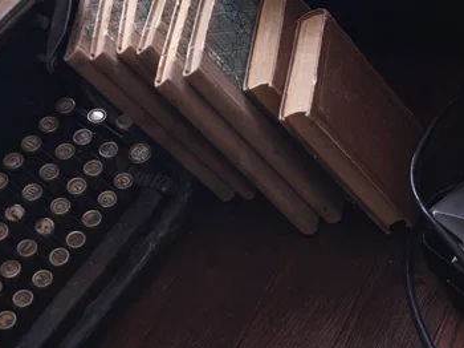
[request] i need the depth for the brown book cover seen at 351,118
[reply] 0.904 metres.
